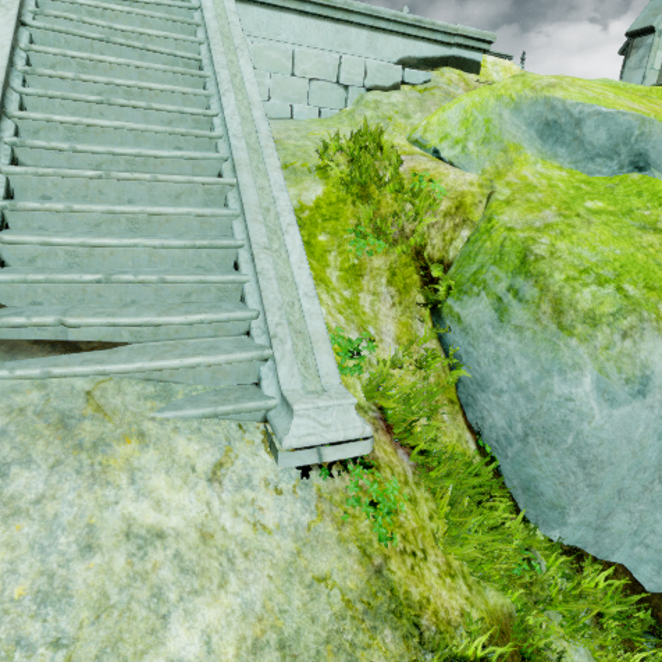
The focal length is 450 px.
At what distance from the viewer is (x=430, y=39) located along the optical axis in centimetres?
848

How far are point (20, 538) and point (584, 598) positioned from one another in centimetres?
463

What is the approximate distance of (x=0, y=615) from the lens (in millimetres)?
2072

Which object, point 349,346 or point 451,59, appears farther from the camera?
point 451,59

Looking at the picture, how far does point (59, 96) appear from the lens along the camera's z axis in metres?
4.50

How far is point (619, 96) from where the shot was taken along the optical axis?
7.24 meters

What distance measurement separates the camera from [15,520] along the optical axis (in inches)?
92.8

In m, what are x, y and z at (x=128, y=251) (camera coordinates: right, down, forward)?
(-1.76, -0.70, 3.82)

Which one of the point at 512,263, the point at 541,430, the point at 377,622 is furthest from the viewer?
the point at 512,263

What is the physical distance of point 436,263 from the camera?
5563mm

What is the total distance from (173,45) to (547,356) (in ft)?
19.4

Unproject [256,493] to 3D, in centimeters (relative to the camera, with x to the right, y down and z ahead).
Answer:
(-51, 110, 301)

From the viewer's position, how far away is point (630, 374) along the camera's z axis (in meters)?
4.13

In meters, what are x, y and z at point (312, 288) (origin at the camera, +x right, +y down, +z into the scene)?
(-0.17, -0.38, 3.91)

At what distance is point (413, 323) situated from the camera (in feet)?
17.1

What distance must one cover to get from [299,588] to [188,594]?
2.21ft

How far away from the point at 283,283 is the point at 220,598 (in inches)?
93.9

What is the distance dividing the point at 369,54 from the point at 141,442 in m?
8.06

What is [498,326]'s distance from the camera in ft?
15.7

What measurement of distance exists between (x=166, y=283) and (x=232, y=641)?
2600mm

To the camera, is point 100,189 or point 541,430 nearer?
point 100,189

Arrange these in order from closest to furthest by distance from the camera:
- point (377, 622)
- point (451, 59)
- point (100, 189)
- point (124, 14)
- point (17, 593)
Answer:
point (17, 593), point (377, 622), point (100, 189), point (124, 14), point (451, 59)

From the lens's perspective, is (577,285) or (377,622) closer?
(377,622)
